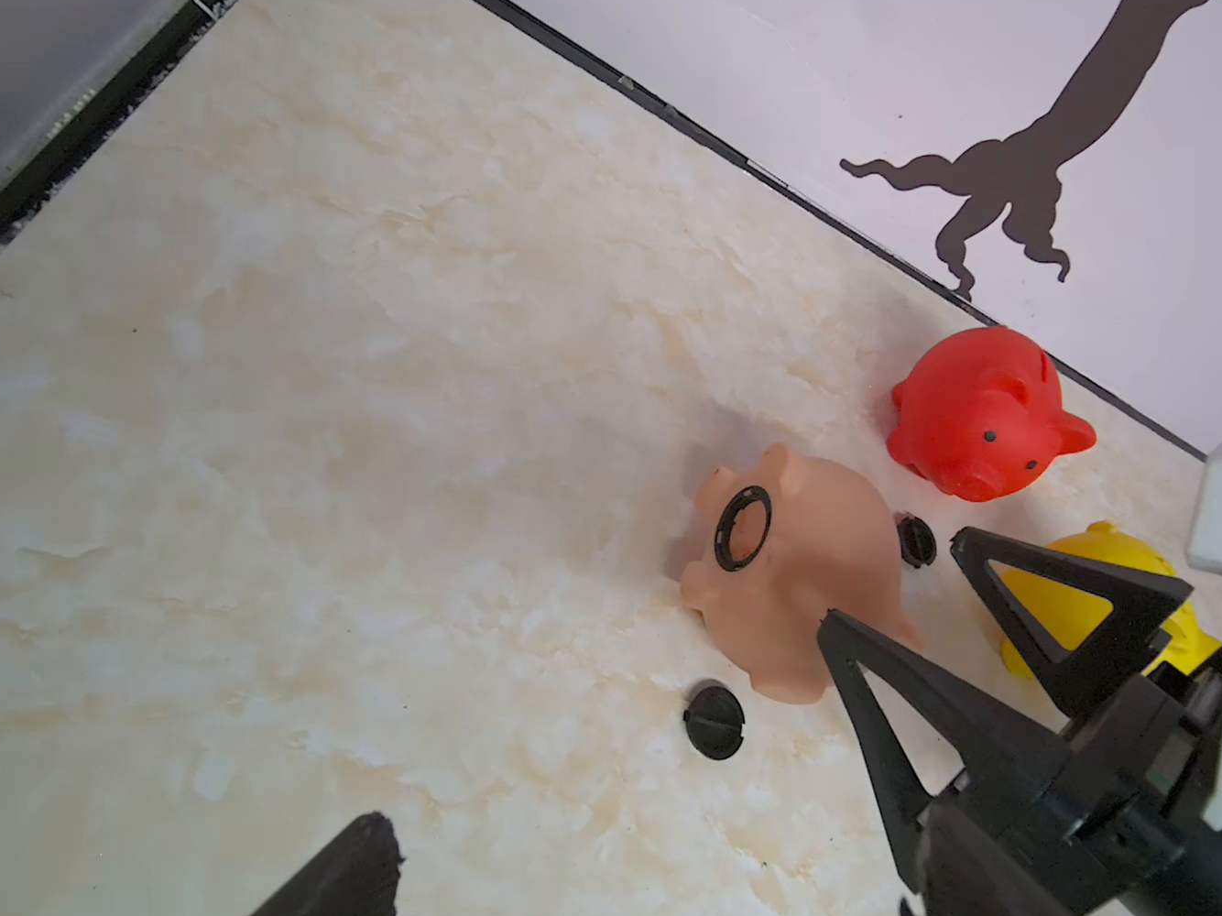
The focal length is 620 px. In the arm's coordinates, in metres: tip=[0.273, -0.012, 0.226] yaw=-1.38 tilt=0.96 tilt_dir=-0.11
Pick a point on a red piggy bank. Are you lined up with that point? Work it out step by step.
Red piggy bank: at (984, 430)
Spot straight below the gripper: (461, 820)
Error right in the image: about 0.294 m
Error up in the image: about 0.215 m
Image right, in the arm's axes = (cos(yaw), sin(yaw)) = (cos(-1.38), sin(-1.38)) = (0.190, -0.982)
Image up, in the arm's axes = (-sin(yaw), cos(yaw)) = (0.982, 0.190)
Move = error right * image right + error up * image up = 0.294 * (0.190, -0.982) + 0.215 * (0.982, 0.190) = (0.267, -0.248) m
Target = tip + move = (0.273, -0.012) + (0.267, -0.248) = (0.540, -0.260) m
Distance to move = sqrt(0.267^2 + (-0.248)^2) = 0.364 m
Lined up (within 0.02 m)? 0.364 >= 0.02, so no
